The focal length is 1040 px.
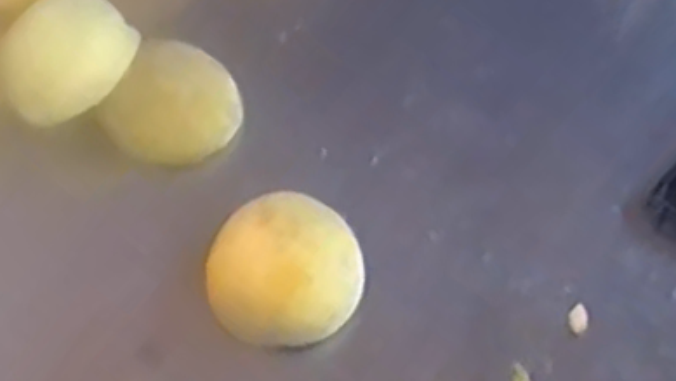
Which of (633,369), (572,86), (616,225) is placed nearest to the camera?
(633,369)

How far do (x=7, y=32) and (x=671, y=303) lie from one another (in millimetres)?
322

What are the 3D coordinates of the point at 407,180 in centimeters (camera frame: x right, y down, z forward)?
(3.3, -0.5, 49.5)

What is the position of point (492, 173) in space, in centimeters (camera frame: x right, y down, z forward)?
(7.3, -0.8, 49.8)

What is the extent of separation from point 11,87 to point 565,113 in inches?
10.46

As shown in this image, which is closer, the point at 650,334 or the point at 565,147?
the point at 650,334

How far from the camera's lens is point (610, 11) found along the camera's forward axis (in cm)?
55.0

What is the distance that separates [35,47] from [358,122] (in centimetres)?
15.9

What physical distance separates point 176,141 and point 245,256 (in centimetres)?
8.4

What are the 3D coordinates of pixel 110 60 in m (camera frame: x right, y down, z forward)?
(-0.104, -0.060, 0.470)

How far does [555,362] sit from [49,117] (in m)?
0.25

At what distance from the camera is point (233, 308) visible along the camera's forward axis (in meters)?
0.42

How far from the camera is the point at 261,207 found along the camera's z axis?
1.440 feet

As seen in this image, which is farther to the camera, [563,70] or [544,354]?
[563,70]

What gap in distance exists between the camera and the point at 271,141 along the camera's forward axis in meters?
0.50

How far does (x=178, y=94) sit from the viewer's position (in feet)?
1.59

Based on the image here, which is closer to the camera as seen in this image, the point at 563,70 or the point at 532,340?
the point at 532,340

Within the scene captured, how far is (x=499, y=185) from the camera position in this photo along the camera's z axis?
0.49 meters

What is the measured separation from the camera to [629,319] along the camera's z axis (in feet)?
1.48

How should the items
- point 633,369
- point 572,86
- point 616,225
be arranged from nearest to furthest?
point 633,369 → point 616,225 → point 572,86

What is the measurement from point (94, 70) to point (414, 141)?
15.7 centimetres

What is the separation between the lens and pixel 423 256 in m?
0.47

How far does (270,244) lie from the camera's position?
42.5 cm
